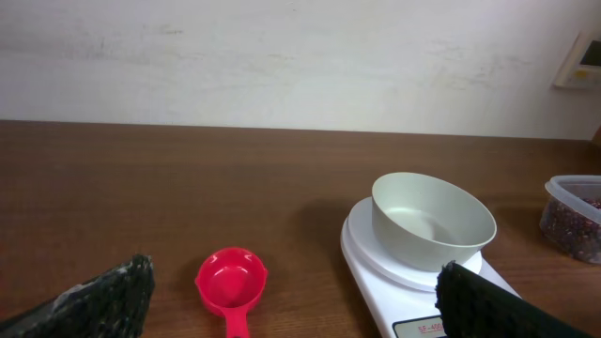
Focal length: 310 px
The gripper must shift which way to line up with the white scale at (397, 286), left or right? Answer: Right
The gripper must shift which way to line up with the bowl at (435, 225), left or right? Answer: Right
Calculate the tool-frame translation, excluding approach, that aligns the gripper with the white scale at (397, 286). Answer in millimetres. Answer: Right: 90 millimetres; down: 151 millimetres
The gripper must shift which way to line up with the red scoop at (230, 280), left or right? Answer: Left
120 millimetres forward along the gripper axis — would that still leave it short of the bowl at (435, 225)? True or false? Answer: True
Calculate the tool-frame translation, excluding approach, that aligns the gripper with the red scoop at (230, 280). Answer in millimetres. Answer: Left: 64 millimetres; down: 139 millimetres
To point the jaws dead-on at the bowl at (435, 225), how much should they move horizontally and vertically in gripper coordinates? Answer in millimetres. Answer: Right: 150 millimetres; down: 135 millimetres
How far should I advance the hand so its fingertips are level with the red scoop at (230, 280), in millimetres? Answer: 132 millimetres
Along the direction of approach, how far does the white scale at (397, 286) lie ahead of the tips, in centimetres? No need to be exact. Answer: 14 centimetres
